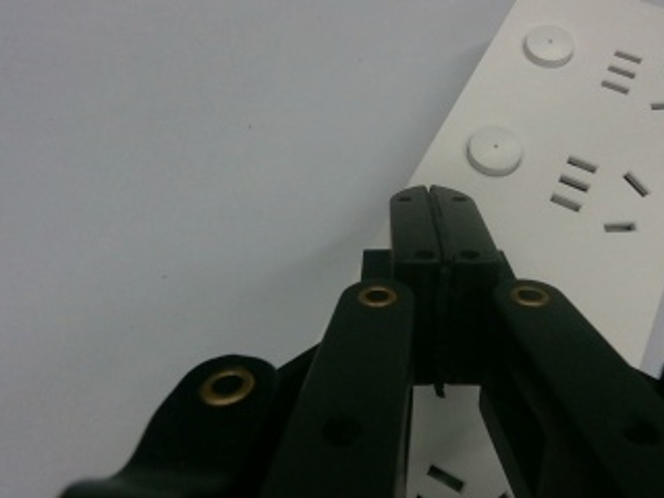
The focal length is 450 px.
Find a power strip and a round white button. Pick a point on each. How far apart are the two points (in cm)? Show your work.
Power strip: pixel (571, 140), depth ≈ 12.6 cm
Round white button: pixel (546, 40), depth ≈ 13.9 cm
Difference in the image plane ≈ 3.4 cm
Depth difference = 13.9 − 12.6 = 1.3 cm
Total distance = √(difference in the image plane² + depth difference²) = √(3.4² + 1.3²) = 3.6 cm
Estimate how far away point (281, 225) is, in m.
0.151
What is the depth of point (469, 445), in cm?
8.6
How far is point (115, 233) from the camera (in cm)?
15.3
